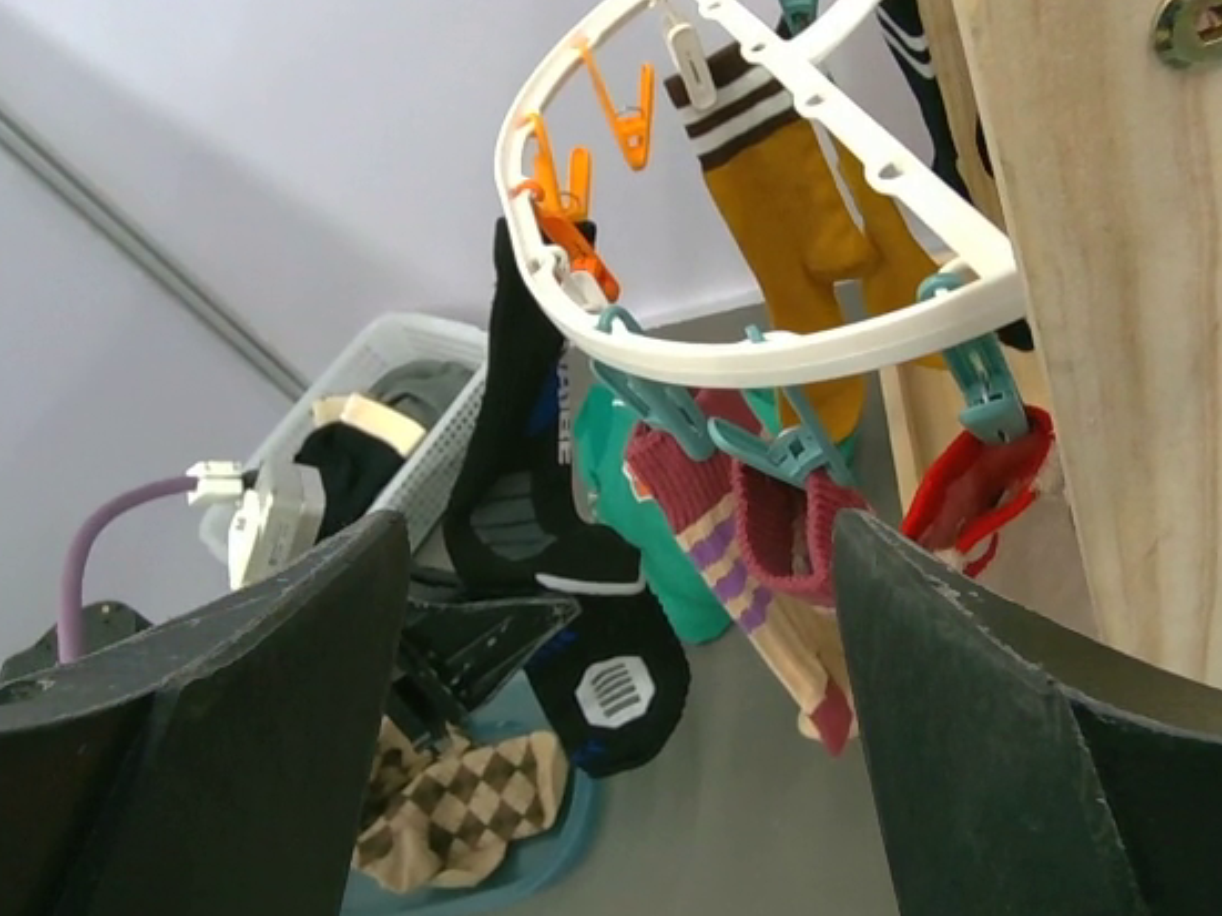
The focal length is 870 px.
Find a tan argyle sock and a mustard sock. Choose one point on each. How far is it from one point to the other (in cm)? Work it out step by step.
Tan argyle sock: at (453, 801), depth ≈ 68.8 cm
Mustard sock: at (786, 202), depth ≈ 51.1 cm
Offset across the image ≈ 49.3 cm
Depth offset = 68.8 − 51.1 = 17.7 cm
Total distance = √(offset across the image² + depth offset²) = √(49.3² + 17.7²) = 52.4 cm
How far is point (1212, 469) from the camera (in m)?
0.15
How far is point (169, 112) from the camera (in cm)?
91.8
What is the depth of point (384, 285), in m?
1.07
